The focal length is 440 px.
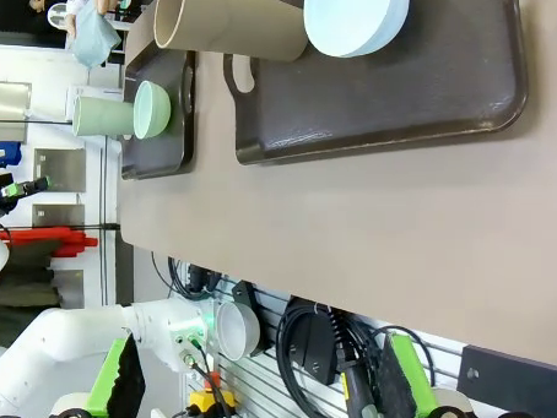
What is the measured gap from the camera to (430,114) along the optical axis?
364 mm

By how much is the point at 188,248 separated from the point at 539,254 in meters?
0.60

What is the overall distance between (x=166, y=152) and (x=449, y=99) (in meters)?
0.62

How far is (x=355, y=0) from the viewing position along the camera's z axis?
0.35m

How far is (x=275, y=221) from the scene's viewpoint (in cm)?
55.6

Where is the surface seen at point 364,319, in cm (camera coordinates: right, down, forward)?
(12.6, 15.8, 62.4)

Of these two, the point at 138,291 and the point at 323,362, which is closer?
the point at 323,362

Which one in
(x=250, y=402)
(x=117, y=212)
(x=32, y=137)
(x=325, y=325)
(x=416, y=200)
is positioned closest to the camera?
(x=416, y=200)

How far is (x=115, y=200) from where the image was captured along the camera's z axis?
4.13 metres

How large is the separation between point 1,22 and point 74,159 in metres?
1.50

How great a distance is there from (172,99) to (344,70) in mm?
466

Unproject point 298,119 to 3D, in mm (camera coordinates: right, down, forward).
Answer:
(24, -104, 513)

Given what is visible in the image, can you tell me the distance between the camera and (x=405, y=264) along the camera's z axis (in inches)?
15.37

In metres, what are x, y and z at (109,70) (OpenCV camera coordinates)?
(-1.564, -1.311, 3.843)

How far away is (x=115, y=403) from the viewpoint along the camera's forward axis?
0.349 ft

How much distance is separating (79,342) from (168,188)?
37.8 cm

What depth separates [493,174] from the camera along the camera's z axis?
31.8 centimetres

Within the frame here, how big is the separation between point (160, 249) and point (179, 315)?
0.20 meters

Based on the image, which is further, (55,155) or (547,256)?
(55,155)

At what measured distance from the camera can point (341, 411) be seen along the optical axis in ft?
2.16

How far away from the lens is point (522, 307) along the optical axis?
295 millimetres

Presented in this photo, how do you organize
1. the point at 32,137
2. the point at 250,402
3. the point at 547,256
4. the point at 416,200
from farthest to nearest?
the point at 32,137, the point at 250,402, the point at 416,200, the point at 547,256

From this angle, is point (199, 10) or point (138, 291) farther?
point (138, 291)
